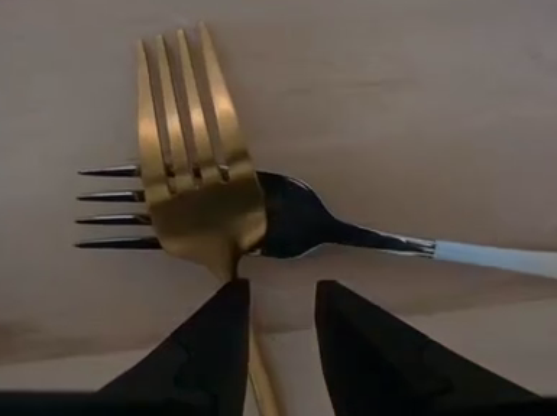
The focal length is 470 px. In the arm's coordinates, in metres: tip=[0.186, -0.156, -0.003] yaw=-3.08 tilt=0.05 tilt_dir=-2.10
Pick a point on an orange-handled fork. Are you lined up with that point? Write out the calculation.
Orange-handled fork: at (459, 253)
Where the gripper would land: (281, 278)
Error right in the picture ≈ 0.046 m
Error up in the picture ≈ 0.007 m
Picture right, in the arm's axes = (cos(yaw), sin(yaw)) = (cos(-3.08), sin(-3.08)) = (-0.998, -0.062)
Picture up, in the arm's axes = (-sin(yaw), cos(yaw)) = (0.062, -0.998)
Move = error right · picture right + error up · picture up = 0.046 · (-0.998, -0.062) + 0.007 · (0.062, -0.998) = (-0.045, -0.010) m
New position = tip + move = (0.186, -0.156) + (-0.045, -0.010) = (0.141, -0.166) m
Length of the move = √((-0.045)² + (-0.010)²) = 0.046 m
Lined up (within 0.02 m)? 0.046 ≥ 0.02, so no
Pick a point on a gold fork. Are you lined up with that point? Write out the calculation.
Gold fork: at (196, 162)
Where the gripper would land: (281, 278)
Error right in the picture ≈ -0.020 m
Error up in the picture ≈ 0.033 m
Picture right, in the arm's axes = (cos(yaw), sin(yaw)) = (cos(-3.08), sin(-3.08)) = (-0.998, -0.062)
Picture up, in the arm's axes = (-sin(yaw), cos(yaw)) = (0.062, -0.998)
Move = error right · picture right + error up · picture up = -0.020 · (-0.998, -0.062) + 0.033 · (0.062, -0.998) = (0.022, -0.032) m
New position = tip + move = (0.186, -0.156) + (0.022, -0.032) = (0.208, -0.188) m
Length of the move = √(0.022² + (-0.032)²) = 0.039 m
Lined up (within 0.02 m)? 0.039 ≥ 0.02, so no
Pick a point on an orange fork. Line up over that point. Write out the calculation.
Orange fork: at (387, 240)
Where the gripper would land: (281, 278)
Error right in the picture ≈ 0.026 m
Error up in the picture ≈ 0.011 m
Picture right, in the arm's axes = (cos(yaw), sin(yaw)) = (cos(-3.08), sin(-3.08)) = (-0.998, -0.062)
Picture up, in the arm's axes = (-sin(yaw), cos(yaw)) = (0.062, -0.998)
Move = error right · picture right + error up · picture up = 0.026 · (-0.998, -0.062) + 0.011 · (0.062, -0.998) = (-0.025, -0.013) m
New position = tip + move = (0.186, -0.156) + (-0.025, -0.013) = (0.161, -0.169) m
Length of the move = √((-0.025)² + (-0.013)²) = 0.028 m
Lined up before moving (within 0.02 m)? 0.028 ≥ 0.02, so no
